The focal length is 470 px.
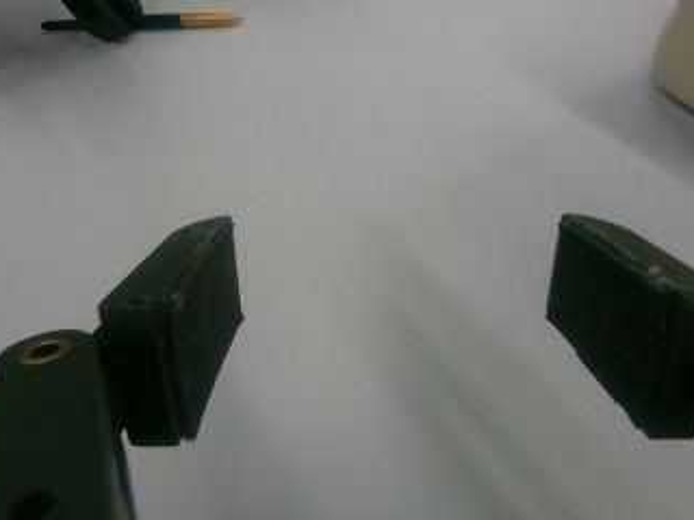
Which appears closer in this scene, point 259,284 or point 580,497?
point 580,497

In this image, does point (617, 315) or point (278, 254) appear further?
point (278, 254)

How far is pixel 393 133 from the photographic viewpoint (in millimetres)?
220

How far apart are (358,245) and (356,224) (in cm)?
1.1

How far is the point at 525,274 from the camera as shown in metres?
0.171

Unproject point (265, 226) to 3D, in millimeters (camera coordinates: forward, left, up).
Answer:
(205, 35, 15)

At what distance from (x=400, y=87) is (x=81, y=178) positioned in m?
0.168

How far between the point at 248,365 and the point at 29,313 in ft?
0.344

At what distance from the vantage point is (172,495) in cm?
15.4

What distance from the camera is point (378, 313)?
0.572ft

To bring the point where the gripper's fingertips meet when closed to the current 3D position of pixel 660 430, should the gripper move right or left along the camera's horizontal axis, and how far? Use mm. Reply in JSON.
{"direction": "right", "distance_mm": 39}

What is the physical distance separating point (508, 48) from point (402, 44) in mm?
56

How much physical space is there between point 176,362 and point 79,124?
0.247 metres

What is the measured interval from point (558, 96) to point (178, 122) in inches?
7.49

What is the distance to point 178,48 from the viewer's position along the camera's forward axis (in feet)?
0.944

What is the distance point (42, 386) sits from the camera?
0.063 meters

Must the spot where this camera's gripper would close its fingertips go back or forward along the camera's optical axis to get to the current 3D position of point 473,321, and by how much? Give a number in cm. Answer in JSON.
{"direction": "forward", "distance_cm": 5.4}

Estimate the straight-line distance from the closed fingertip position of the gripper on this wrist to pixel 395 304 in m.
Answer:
0.064

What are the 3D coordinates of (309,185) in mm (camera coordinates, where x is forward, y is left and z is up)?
(213, 17, 34)

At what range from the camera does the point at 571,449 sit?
138mm

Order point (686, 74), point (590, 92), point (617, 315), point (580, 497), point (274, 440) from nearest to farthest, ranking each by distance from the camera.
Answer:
point (617, 315) → point (580, 497) → point (274, 440) → point (686, 74) → point (590, 92)

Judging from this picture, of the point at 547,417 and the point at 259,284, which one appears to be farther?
the point at 259,284

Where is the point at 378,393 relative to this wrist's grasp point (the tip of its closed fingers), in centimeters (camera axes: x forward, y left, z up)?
(4.7, 0.2, -3.9)

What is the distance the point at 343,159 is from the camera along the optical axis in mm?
217

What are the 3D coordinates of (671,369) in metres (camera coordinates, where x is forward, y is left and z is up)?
(0.071, -0.050, -0.017)

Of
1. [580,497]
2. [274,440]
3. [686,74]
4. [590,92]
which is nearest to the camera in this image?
[580,497]

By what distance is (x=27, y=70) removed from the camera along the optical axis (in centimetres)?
30.4
